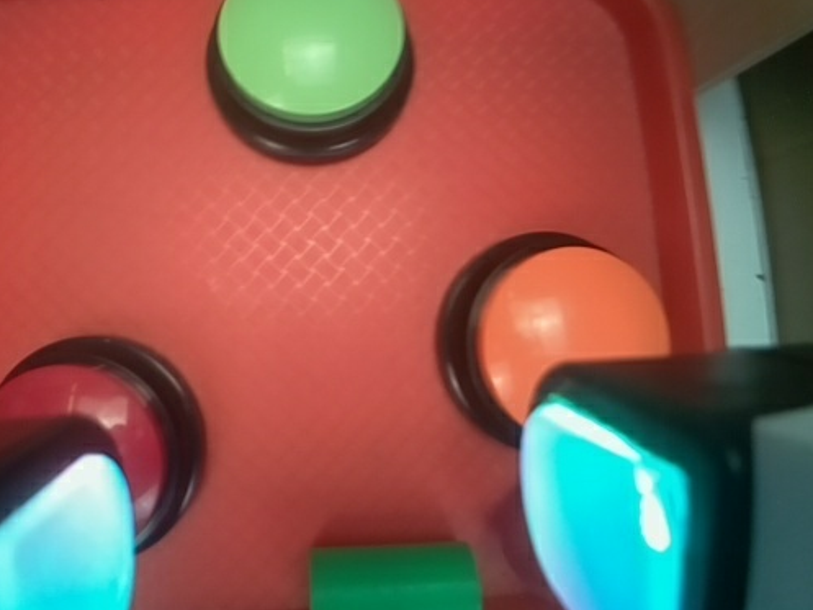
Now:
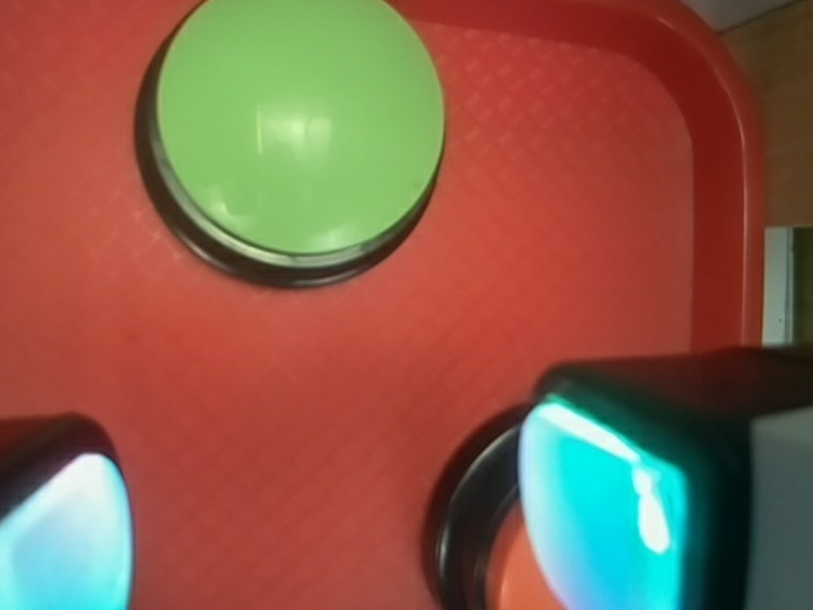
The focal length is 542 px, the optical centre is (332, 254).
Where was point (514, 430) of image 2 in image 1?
[495, 253]
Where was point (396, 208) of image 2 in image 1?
[374, 82]
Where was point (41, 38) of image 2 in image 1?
[145, 24]
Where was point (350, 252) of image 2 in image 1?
[347, 115]
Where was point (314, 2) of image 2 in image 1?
out of view
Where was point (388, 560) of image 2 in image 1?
[411, 364]
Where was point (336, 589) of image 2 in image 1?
[372, 386]
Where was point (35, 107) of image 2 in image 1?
[144, 66]
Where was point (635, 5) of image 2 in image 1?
out of view
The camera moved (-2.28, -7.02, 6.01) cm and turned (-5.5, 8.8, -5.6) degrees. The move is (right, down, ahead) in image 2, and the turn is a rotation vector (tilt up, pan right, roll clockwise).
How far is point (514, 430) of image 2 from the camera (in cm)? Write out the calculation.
Match in image 1: (495, 253)
Lens distortion: small
Corrected for the turn = (495, 253) rotated by (5.5, -8.8, 5.6) degrees = (410, 213)
Shift in y = 213 − 430 = -217 px
Pixels from centre = 213 − 254 = -41 px
Depth = (focal length × move down − pixels from centre × move ahead) ÷ shift = (542 × (-7.02) − (-41) × 6.01) ÷ (-217) = (-3804.84 − (-246.41)) ÷ (-217) = -3558.43 ÷ (-217) = 16.4 cm
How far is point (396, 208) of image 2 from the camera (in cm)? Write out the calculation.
Match in image 1: (374, 82)
Lens distortion: small
Corrected for the turn = (374, 82) rotated by (5.5, -8.8, 5.6) degrees = (310, 24)
Shift in y = 24 − 208 = -184 px
Pixels from centre = 24 − 254 = -230 px
Depth = (focal length × move down − pixels from centre × move ahead) ÷ shift = (542 × (-7.02) − (-230) × 6.01) ÷ (-184) = (-3804.84 − (-1382.3)) ÷ (-184) = -2422.54 ÷ (-184) = 13.2 cm
